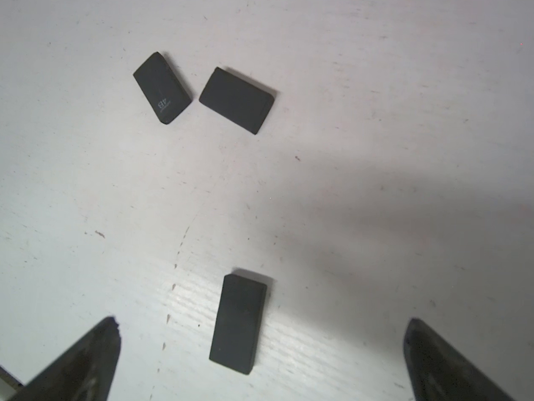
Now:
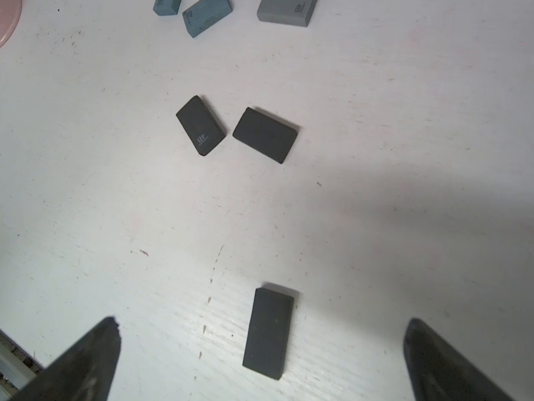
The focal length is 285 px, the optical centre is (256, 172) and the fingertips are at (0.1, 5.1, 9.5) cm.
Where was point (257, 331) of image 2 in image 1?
[226, 323]
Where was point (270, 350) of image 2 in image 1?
[240, 343]
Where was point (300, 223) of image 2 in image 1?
[275, 203]
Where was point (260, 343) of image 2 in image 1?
[229, 335]
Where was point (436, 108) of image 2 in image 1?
[432, 72]
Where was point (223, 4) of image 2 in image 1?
out of view
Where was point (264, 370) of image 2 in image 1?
[233, 365]
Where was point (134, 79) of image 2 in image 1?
[84, 32]
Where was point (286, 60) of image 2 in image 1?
[263, 12]
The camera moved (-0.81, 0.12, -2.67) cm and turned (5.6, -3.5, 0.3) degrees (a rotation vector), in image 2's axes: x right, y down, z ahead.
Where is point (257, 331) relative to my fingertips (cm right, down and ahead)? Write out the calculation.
In image 1: (226, 323)
Lens distortion: small
With the camera's turn undone = (226, 323) rotated by (-5.6, 3.5, -0.3) degrees = (243, 360)
Disparity in y = 360 − 331 = 29 px
Pixels from centre = 360 − 172 = 188 px
Depth = (focal length × move down − pixels from centre × move ahead) / disparity = (285 × 0.12 − 188 × (-2.67)) / 29 = (34.2 − (-501.96)) / 29 = 536.16 / 29 = 18.5 cm
Right of the camera ≈ 0.1 cm
Down from the camera ≈ 9.7 cm
From the fingertips = (right, down, depth) − fingertips = (0.1, 9.7, 18.5) − (0.1, 5.1, 9.5) = (0.0, 4.6, 9.0) cm
Is that point where the fingertips would close? no
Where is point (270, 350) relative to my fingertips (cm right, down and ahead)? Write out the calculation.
In image 1: (240, 343)
Lens distortion: small
With the camera's turn undone = (240, 343) rotated by (-5.6, 3.5, -0.3) degrees = (258, 383)
Disparity in y = 383 − 350 = 33 px
Pixels from centre = 383 − 172 = 211 px
Depth = (focal length × move down − pixels from centre × move ahead) / disparity = (285 × 0.12 − 211 × (-2.67)) / 33 = (34.2 − (-563.37)) / 33 = 597.57 / 33 = 18.1 cm
Right of the camera ≈ 0.9 cm
Down from the camera ≈ 10.6 cm
From the fingertips = (right, down, depth) − fingertips = (0.9, 10.6, 18.1) − (0.1, 5.1, 9.5) = (0.8, 5.5, 8.6) cm
Is that point where the fingertips would close? no
